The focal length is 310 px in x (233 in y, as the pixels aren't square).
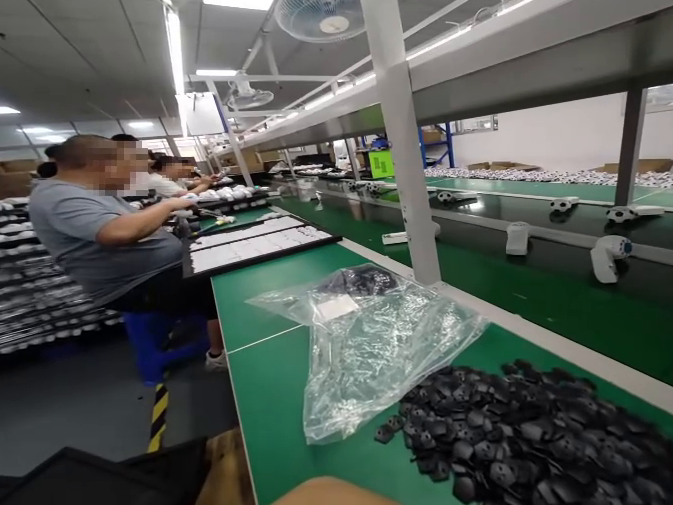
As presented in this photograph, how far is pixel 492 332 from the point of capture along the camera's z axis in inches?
16.42

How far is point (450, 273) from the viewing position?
62.7cm

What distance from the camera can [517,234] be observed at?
694 mm

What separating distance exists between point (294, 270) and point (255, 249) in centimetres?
23.0

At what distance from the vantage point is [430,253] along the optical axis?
0.566 meters

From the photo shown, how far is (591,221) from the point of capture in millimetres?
867

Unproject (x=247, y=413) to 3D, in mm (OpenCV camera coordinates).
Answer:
(-93, 237, 408)

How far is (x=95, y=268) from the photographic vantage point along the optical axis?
1.342m

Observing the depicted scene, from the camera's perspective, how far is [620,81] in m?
0.660

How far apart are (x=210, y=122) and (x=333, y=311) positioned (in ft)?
6.395

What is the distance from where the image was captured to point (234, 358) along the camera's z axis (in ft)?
1.720

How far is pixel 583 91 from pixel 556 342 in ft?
3.103

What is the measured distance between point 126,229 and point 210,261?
36.4 cm

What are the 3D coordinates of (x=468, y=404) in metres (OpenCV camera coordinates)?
(0.137, 0.205, 0.324)

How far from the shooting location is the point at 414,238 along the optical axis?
560 mm

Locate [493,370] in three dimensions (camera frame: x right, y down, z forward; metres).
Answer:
(0.190, 0.186, 0.368)

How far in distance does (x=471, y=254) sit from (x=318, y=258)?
40.5cm
